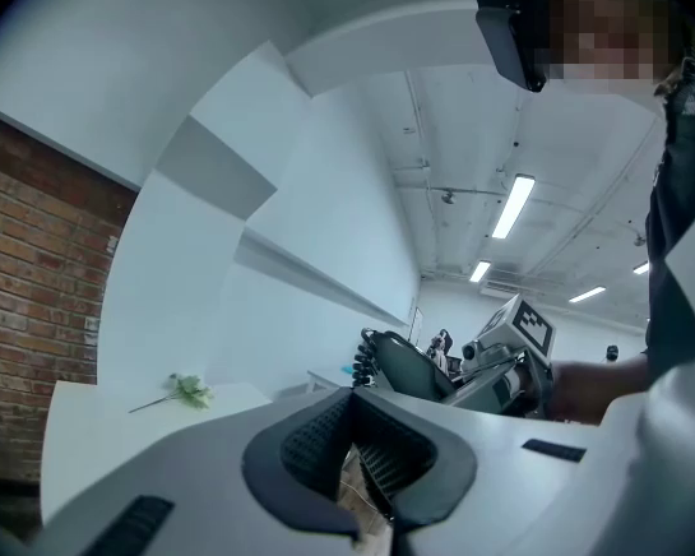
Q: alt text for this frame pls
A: Wrist-camera view of dark gripper jaws in a white room, with a leafy sprig on a white surface and a person at the right.
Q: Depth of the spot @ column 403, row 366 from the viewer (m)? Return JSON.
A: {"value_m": 0.17}
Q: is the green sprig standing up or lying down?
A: lying down
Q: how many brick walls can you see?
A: one
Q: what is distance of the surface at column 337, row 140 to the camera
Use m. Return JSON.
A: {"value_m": 1.26}
